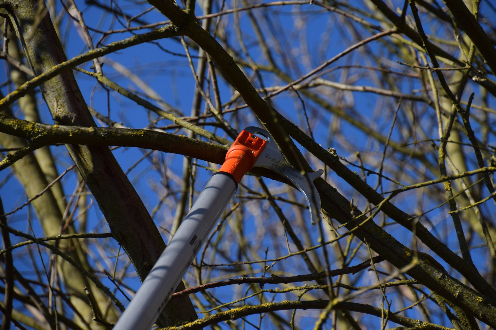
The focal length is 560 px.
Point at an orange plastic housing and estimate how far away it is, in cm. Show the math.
Pixel: (243, 154)
Edge pixels: (230, 173), (256, 136)
Apparent span = sqrt((256 - 230)^2 + (173 - 136)^2) = 45 px
True span ≈ 7.2 cm
Distance = focal length * true span / apparent span = 560 * 7.2 / 45 = 89.6 cm
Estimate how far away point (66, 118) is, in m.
0.920
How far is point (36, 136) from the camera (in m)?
0.807
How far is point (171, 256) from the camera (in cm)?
76.9
